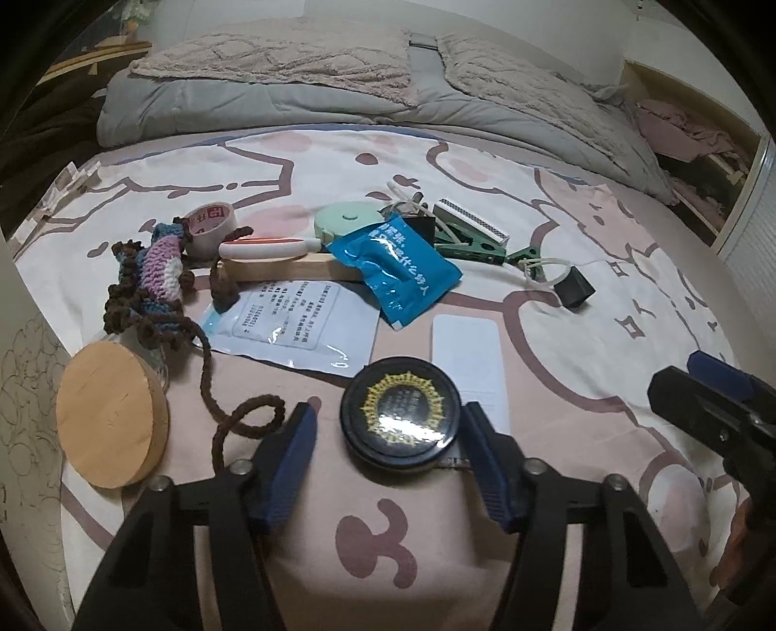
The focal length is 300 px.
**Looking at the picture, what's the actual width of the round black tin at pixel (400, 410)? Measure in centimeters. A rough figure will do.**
Somewhere near 5 cm.

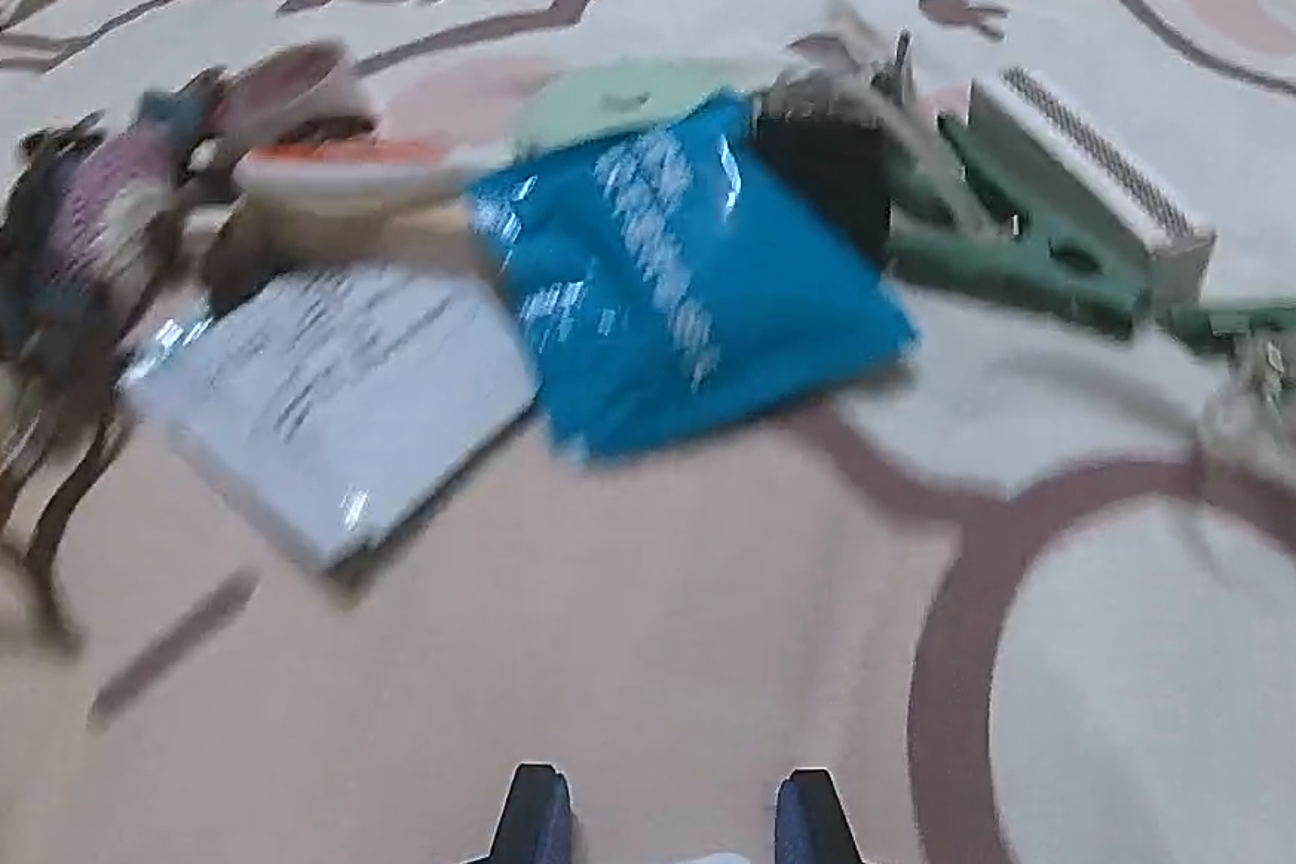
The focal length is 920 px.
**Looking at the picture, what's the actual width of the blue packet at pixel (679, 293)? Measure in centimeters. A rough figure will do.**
Somewhere near 5 cm.

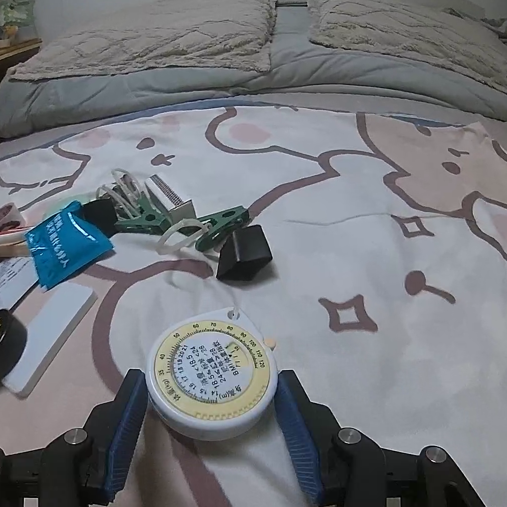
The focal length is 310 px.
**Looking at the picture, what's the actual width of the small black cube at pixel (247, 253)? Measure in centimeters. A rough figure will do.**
Somewhere near 3 cm.

